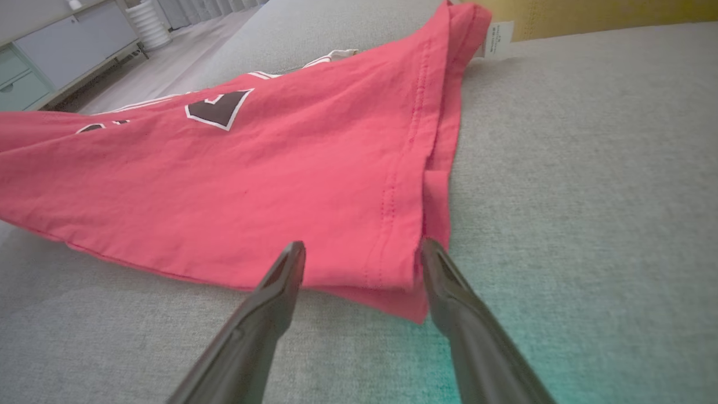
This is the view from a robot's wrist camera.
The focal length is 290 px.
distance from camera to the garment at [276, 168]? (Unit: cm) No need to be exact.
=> 18 cm
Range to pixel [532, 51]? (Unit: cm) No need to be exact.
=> 27 cm
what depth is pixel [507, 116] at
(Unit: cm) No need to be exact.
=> 19 cm
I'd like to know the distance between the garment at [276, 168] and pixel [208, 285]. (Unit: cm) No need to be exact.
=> 8 cm
